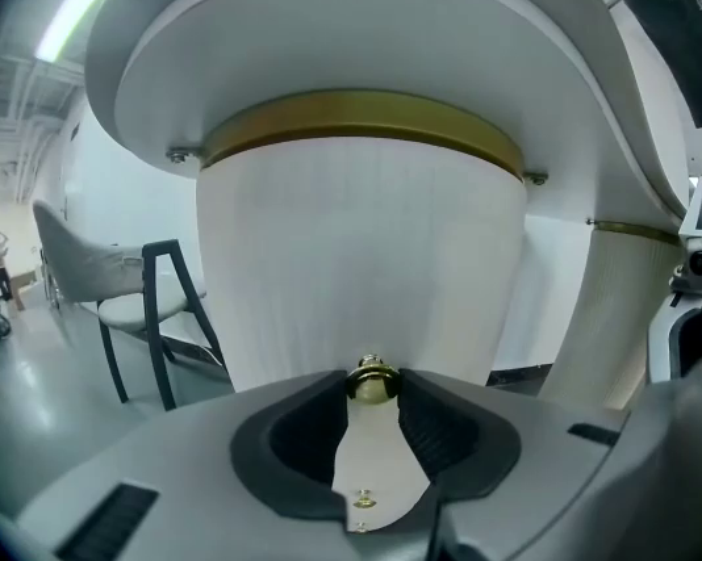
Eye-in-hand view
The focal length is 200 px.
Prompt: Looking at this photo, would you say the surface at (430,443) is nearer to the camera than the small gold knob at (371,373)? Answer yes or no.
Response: Yes.

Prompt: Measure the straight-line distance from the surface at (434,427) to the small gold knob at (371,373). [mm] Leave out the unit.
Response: 41

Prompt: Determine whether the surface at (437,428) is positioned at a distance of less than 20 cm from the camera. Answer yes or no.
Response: Yes.

